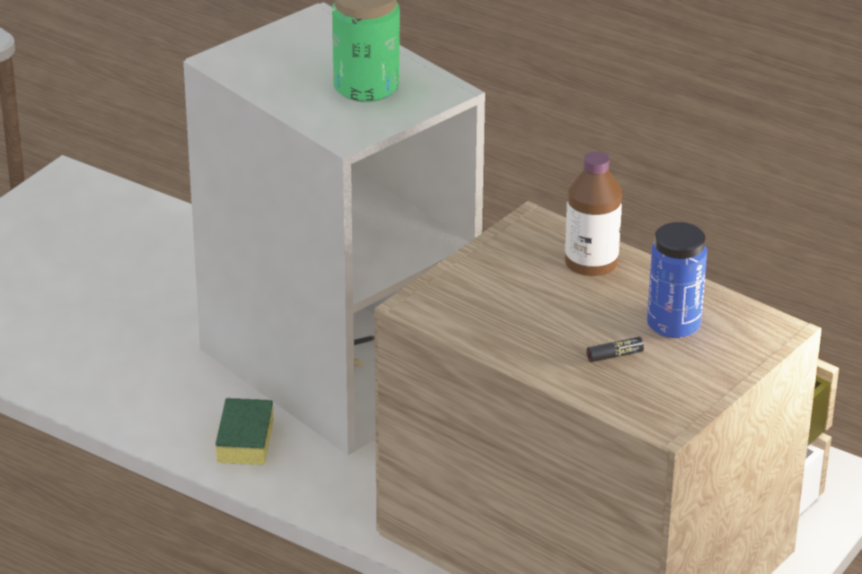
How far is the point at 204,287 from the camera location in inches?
136.17

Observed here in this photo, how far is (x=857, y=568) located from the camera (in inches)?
161.08

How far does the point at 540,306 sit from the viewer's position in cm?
303.0

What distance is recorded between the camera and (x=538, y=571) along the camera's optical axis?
3.046 metres

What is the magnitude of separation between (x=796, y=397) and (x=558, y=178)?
2054 millimetres

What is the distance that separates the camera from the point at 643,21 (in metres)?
5.552

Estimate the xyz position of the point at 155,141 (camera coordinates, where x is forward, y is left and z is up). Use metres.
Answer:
(5.136, 0.554, 0.294)

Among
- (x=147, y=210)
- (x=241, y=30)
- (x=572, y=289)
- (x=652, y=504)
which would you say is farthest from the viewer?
(x=241, y=30)

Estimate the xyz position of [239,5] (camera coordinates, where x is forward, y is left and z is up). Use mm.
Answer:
(5597, 420, 617)

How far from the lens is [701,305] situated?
9.747 ft

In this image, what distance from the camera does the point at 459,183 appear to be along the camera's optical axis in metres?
3.307

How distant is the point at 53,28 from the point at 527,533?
2787mm

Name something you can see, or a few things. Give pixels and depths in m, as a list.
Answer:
- jar [676, 280]: 2.925 m
- bottle [593, 218]: 3.033 m

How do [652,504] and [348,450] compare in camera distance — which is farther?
[348,450]

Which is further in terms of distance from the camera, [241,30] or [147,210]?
[241,30]

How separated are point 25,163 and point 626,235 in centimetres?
120.2

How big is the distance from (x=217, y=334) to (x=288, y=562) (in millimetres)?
723

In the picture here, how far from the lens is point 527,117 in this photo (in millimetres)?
5219
